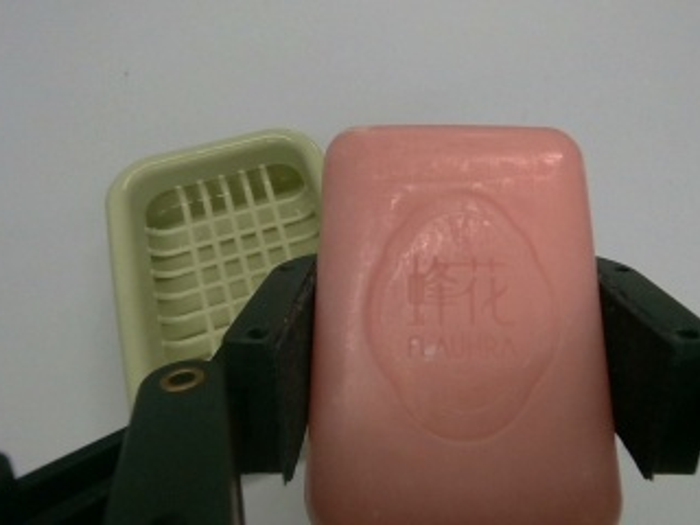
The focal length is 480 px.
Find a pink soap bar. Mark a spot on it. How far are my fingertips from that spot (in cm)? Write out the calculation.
Where the fingertips would meet: pixel (438, 294), depth: about 11.4 cm
Pink soap bar: pixel (460, 427), depth: about 7.5 cm
Forward = object depth - fingertip depth = 7.5 - 11.4 = -3.9 cm
Right of the fingertips: about 0.0 cm
Down from the fingertips: about 1.9 cm
Total distance = sqrt(forward^2 + right^2 + down^2) = sqrt((-3.9)^2 + 0.0^2 + 1.9^2) = 4.3 cm
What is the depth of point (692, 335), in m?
0.07
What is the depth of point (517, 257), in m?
0.08
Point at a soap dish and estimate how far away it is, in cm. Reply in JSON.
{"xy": [215, 202], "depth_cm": 20.0}
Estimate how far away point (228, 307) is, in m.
0.18
